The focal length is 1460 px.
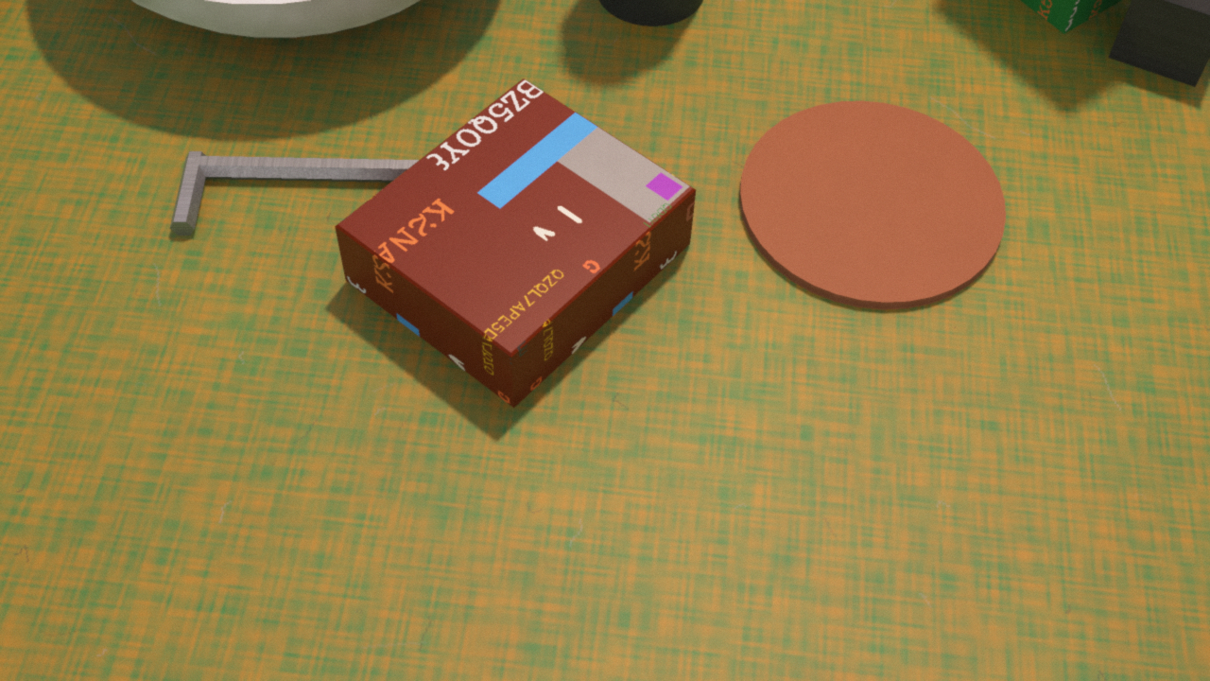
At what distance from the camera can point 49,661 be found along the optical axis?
39.9 cm

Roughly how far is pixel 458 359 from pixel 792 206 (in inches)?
4.99

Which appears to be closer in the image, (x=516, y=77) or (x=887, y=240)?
(x=887, y=240)

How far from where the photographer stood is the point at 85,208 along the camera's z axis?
492 millimetres

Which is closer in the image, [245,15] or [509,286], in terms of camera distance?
[509,286]

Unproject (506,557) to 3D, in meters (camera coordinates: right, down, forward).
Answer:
(-0.028, 0.062, 0.420)

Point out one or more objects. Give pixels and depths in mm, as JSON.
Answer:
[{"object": "coaster", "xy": [872, 204], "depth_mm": 495}, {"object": "hex key", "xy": [270, 171], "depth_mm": 496}]

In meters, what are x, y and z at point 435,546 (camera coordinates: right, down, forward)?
(-0.049, 0.059, 0.422)

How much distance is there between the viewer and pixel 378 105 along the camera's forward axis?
52.2cm

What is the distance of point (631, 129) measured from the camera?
1.701 ft

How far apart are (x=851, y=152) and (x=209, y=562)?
0.25 metres

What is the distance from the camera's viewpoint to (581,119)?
1.577ft

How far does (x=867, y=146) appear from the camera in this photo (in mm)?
511

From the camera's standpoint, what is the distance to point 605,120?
0.52 meters

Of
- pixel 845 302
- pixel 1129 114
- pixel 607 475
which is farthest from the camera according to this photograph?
pixel 1129 114

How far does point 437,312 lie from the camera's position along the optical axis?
442mm

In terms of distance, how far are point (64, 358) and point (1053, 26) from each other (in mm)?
373

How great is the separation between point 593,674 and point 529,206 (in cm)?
14.7
